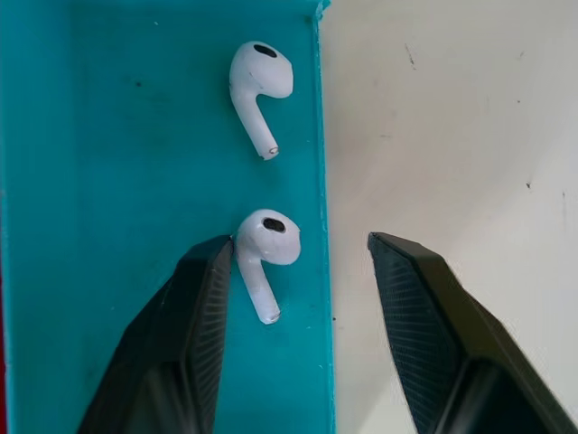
Along the camera's viewing axis, pixel column 292, row 28 is 12.8 centimetres out.
Depth-wise, of pixel column 433, row 89 and pixel column 270, row 45, the nearer is pixel column 270, row 45.
From the look of it, pixel column 93, row 89 is 11.8 centimetres from the camera.
Measured point to point, pixel column 93, row 89 and pixel column 270, row 45 are 6.2 centimetres apart.
Looking through the camera, pixel column 423, row 61 is about 14.6 centimetres away.
Pixel column 452, row 88 is at a depth of 14.9 centimetres.
The distance from the camera to pixel column 319, row 89 comes out to 13.2 centimetres.
The straight-line distance between pixel column 433, row 89 and pixel column 319, row 89 is 5.2 centimetres.
